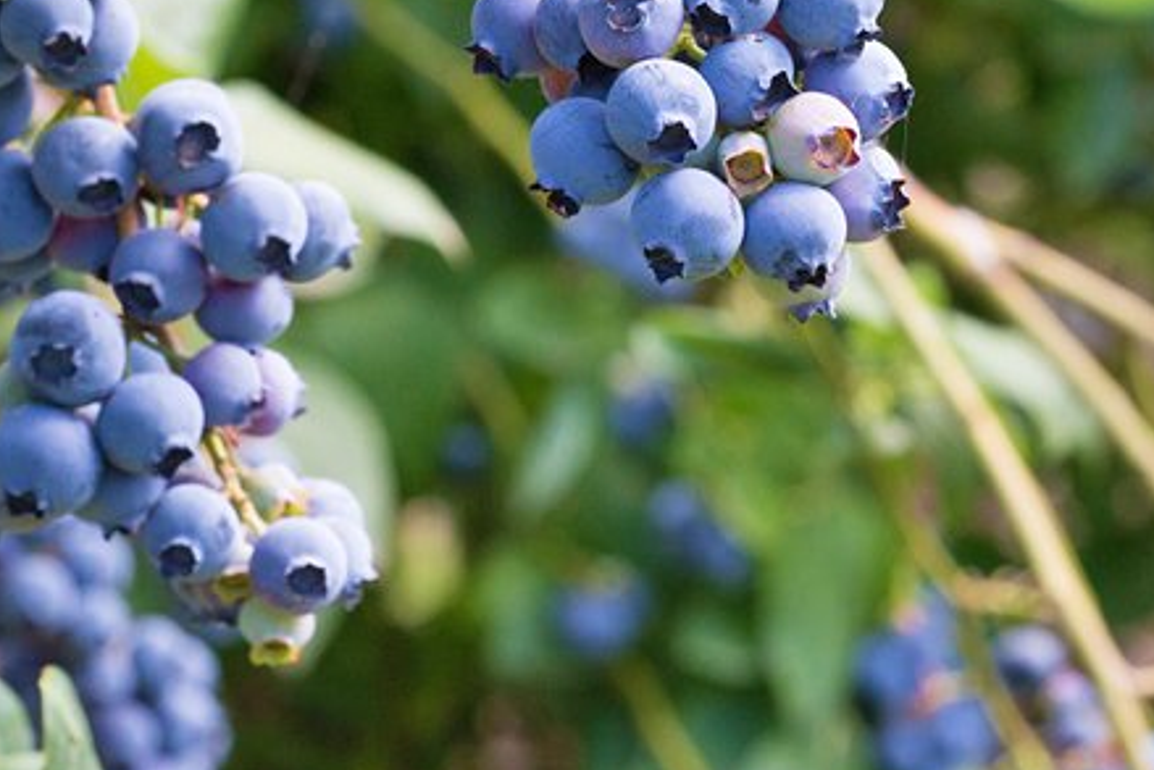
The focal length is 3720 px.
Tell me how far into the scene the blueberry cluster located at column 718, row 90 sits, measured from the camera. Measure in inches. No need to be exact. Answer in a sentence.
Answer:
The camera is separated from the blueberry cluster located at column 718, row 90 by 18 in.
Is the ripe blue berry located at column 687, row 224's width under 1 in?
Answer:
Yep.
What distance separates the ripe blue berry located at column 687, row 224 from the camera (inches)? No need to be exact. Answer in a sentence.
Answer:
The camera is separated from the ripe blue berry located at column 687, row 224 by 18 in.
